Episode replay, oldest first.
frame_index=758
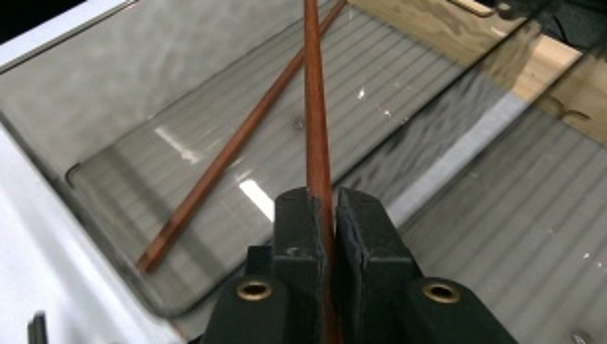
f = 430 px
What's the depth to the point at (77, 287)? 0.208m.
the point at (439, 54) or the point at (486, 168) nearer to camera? The point at (486, 168).
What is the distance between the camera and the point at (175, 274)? 0.213m.
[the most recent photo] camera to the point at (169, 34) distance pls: 0.249m.
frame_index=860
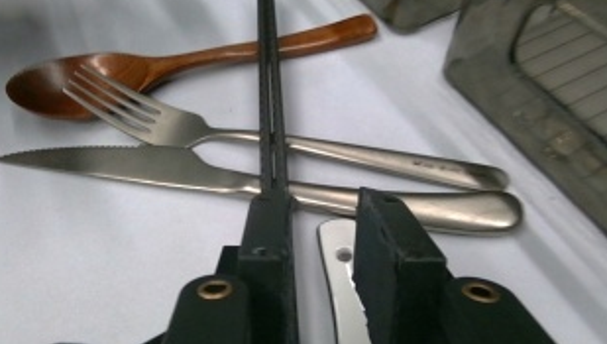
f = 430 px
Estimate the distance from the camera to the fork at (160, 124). 0.198m.
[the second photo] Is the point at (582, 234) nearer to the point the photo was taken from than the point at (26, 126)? Yes.
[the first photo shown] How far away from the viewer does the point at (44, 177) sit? 0.156m.
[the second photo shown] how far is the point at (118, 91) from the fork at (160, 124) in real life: 0.026m.
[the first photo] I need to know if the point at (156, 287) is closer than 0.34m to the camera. Yes.
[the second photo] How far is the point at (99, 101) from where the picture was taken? 0.194m.
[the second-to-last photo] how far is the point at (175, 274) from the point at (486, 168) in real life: 0.180m.
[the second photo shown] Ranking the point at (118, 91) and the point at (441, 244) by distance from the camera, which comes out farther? The point at (118, 91).
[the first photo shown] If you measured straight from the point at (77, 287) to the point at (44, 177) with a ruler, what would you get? 0.079m.
